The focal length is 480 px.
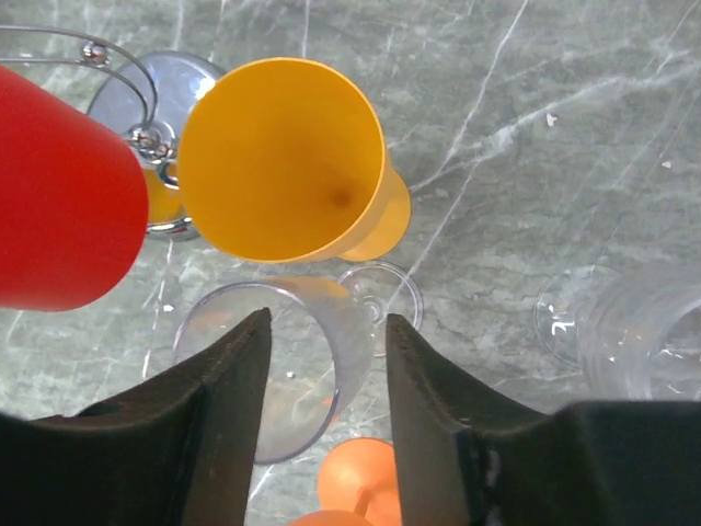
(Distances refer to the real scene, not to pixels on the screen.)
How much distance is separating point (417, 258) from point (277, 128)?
0.15 metres

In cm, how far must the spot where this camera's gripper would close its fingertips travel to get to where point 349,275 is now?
19.7

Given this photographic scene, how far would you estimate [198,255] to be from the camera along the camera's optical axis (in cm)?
37.3

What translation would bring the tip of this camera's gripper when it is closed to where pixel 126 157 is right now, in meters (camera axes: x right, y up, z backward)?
(-0.076, 0.057, -0.026)

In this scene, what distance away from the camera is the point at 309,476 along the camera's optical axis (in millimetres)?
352

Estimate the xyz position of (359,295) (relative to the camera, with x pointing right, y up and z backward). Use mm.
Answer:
(6, -23, -344)

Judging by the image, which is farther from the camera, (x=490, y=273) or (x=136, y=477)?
(x=490, y=273)

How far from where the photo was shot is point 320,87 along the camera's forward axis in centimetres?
19.7

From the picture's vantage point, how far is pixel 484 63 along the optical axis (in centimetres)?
32.7

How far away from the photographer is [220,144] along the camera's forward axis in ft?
0.69

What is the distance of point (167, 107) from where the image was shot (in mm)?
363

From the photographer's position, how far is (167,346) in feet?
1.24

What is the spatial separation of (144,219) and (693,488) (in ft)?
0.60

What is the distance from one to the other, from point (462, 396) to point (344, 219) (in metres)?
0.22

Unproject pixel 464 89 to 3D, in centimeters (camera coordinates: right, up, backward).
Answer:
(7.9, 12.1, -33.0)

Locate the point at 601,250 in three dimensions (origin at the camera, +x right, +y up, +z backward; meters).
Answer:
(0.164, 0.008, -0.310)

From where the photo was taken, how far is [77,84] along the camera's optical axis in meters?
0.40

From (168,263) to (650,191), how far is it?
13.77 inches

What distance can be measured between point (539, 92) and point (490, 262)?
11.9 cm

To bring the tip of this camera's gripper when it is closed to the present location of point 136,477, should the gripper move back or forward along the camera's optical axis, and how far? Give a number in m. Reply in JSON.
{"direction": "back", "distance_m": 0.095}

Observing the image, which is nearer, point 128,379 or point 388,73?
point 388,73

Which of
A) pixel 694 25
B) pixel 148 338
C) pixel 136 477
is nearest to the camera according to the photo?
pixel 136 477

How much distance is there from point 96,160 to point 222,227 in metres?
0.06

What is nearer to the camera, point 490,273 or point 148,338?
point 490,273

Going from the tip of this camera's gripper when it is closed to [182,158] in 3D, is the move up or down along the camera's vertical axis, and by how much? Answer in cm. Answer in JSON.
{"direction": "up", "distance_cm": 6.1}

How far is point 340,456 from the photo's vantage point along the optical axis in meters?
0.34

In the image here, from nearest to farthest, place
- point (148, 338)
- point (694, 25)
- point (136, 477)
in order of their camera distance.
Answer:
point (136, 477) < point (694, 25) < point (148, 338)
